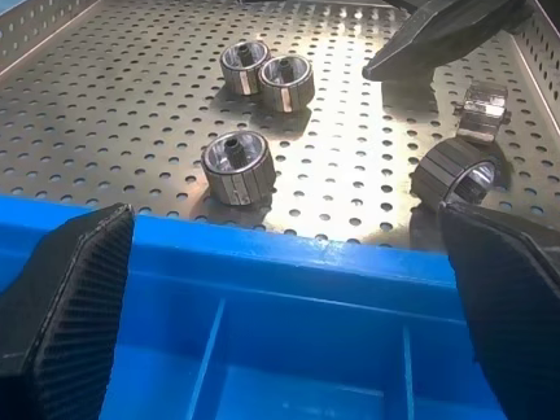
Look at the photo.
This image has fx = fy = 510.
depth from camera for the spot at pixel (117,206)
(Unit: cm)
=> 9.7cm
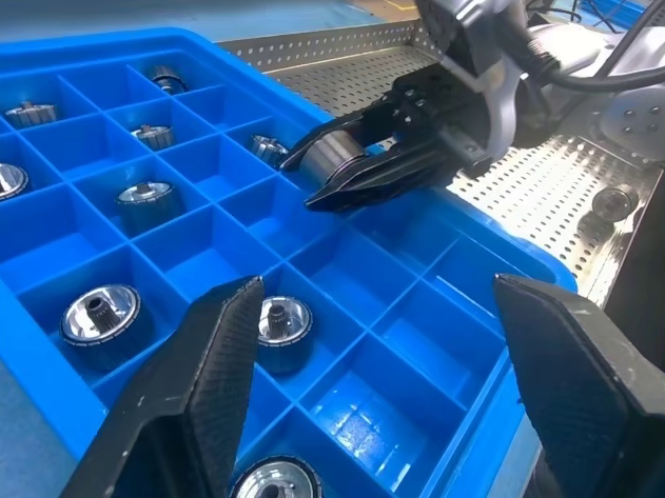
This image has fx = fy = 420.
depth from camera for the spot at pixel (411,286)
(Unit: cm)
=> 23.3cm
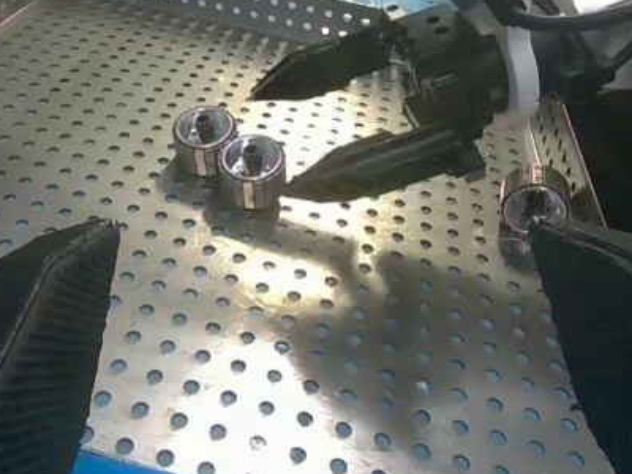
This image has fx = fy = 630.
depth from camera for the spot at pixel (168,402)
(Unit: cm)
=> 23.3cm
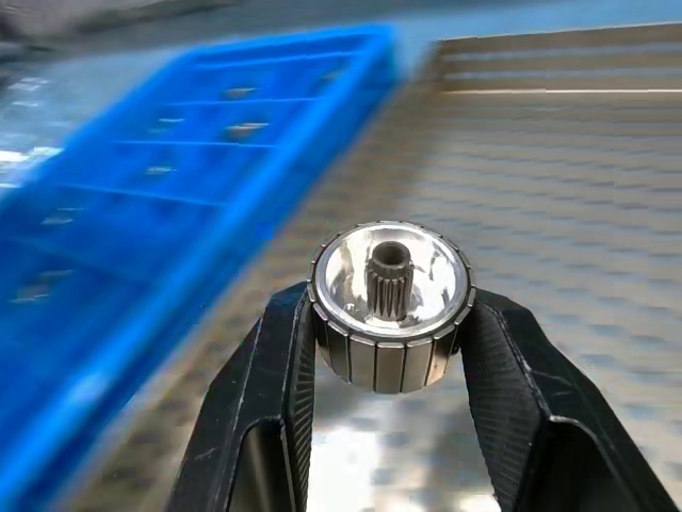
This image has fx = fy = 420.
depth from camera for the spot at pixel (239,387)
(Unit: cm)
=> 6.5cm
